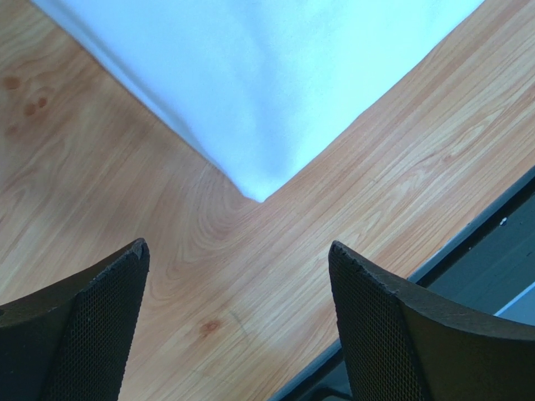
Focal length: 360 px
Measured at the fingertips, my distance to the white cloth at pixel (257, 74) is 2.8 in.
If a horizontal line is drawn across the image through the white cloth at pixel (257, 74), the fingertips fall below it.
